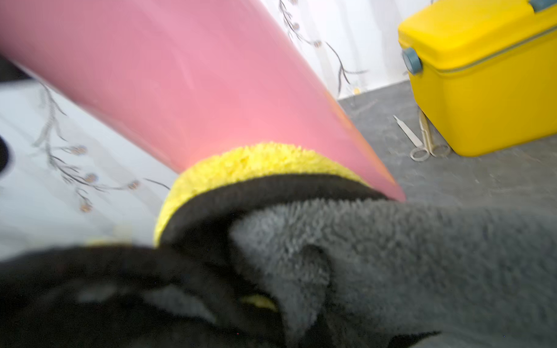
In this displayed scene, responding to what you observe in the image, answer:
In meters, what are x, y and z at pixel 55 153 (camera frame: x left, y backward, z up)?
(0.489, -0.458, 0.042)

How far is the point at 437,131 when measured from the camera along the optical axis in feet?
1.11

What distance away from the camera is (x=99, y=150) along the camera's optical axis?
0.50 metres

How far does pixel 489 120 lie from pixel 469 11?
12.3cm

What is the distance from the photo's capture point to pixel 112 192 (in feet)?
1.70

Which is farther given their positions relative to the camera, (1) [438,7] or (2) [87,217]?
(2) [87,217]

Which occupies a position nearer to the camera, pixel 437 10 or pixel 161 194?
pixel 437 10

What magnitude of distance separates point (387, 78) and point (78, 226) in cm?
84.6

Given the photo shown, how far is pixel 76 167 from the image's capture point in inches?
18.84

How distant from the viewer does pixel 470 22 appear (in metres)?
0.21

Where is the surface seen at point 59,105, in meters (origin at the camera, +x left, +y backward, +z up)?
(0.484, -0.458, 0.142)

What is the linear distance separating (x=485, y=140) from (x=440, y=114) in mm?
58

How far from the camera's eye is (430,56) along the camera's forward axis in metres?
0.23

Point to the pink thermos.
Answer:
(175, 71)

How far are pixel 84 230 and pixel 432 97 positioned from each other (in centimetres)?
73.5

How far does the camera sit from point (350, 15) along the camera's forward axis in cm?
51.9

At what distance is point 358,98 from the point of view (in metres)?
0.60

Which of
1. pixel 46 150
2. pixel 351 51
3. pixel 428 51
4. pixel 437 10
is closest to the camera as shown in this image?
pixel 428 51
